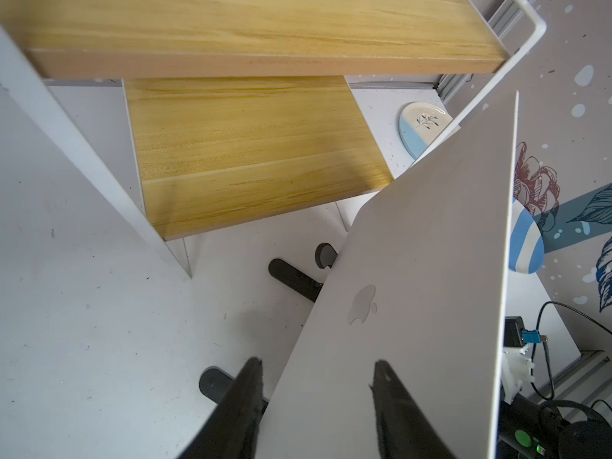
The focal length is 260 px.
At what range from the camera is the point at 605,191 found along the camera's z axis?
1.601ft

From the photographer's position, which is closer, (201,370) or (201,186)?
(201,186)

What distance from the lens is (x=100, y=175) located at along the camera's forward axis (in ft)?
0.48

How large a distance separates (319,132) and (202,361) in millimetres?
325

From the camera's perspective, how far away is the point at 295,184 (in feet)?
0.97

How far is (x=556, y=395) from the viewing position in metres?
0.47

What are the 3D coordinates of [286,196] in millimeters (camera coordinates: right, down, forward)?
(-21, -35, 289)

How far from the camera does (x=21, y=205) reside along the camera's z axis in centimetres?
37.6

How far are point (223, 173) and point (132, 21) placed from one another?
0.18 metres

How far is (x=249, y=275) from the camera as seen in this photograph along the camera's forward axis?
1.359 ft

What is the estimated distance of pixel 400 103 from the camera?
669 millimetres

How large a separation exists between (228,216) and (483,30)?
0.27 metres

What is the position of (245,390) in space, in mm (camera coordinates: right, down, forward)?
(-18, 44, 78)

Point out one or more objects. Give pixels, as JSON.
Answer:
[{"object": "lid", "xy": [415, 279]}]

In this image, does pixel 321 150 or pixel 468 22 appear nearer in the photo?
pixel 468 22

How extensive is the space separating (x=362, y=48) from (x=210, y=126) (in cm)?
21.1

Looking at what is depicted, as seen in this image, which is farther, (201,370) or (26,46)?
(201,370)

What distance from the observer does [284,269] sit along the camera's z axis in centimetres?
42.6
